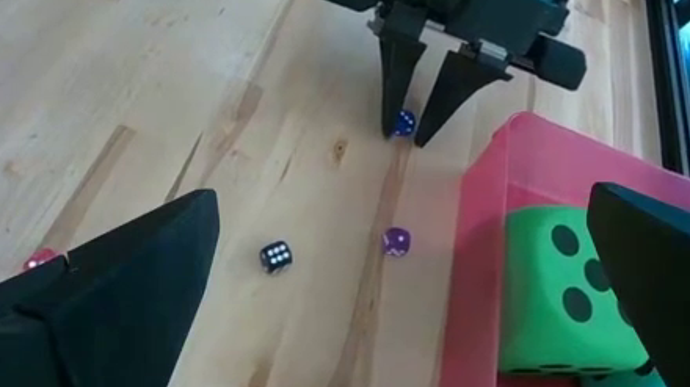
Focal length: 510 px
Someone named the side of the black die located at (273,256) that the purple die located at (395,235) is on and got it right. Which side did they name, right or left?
right
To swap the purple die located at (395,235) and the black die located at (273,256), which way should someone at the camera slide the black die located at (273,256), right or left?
right
